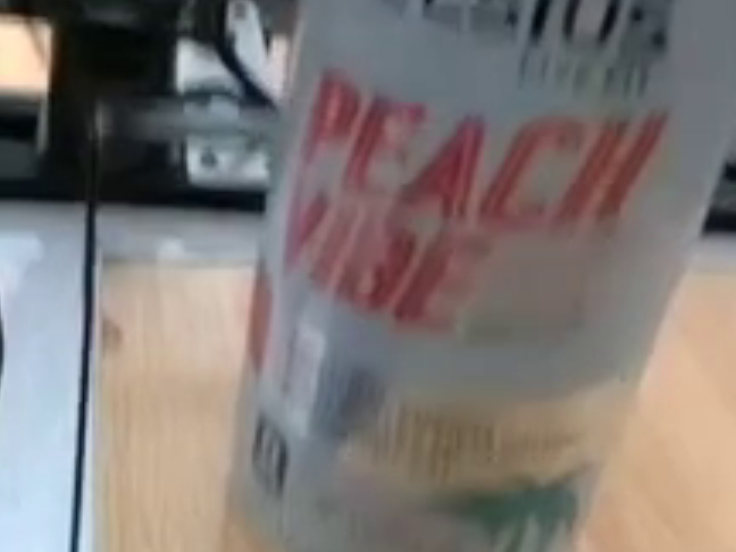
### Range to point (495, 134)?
12.4 cm

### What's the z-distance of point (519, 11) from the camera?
11.6 cm

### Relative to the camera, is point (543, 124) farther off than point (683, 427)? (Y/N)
N

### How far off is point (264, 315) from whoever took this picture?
15.9 cm

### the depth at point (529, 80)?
12.0 cm

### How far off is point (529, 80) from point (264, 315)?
5.7 cm

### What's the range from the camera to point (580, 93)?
12.1 cm

